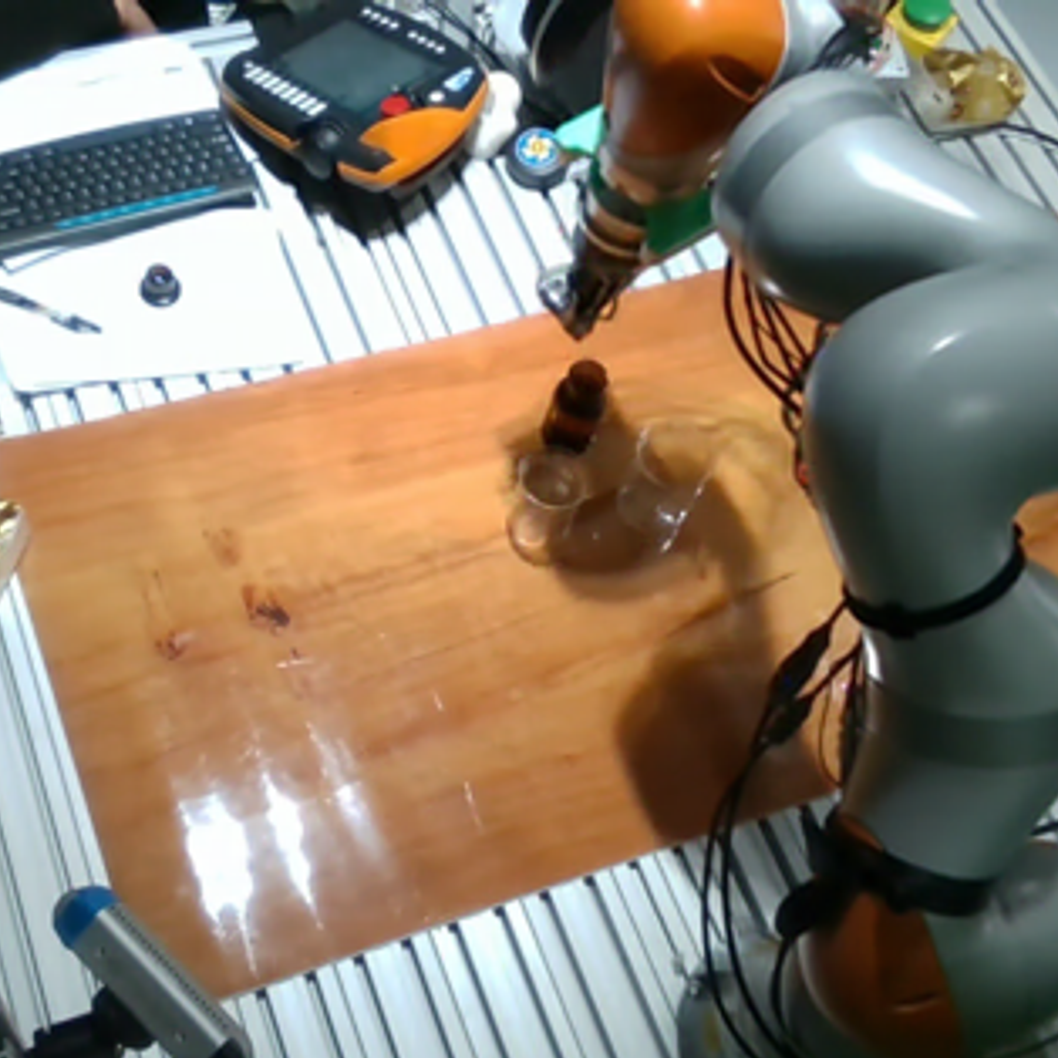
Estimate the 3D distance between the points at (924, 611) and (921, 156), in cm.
27.9
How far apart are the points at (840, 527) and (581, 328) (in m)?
0.624
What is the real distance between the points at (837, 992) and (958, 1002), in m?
0.072
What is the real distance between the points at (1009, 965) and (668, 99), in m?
0.624
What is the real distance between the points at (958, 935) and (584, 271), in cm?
66.4
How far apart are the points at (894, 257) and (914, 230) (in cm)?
1.9
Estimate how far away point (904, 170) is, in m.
0.915
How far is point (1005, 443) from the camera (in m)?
0.806
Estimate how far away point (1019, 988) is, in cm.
94.9
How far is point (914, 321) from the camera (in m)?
0.819
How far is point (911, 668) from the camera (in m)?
0.898
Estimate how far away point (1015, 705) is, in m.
0.878
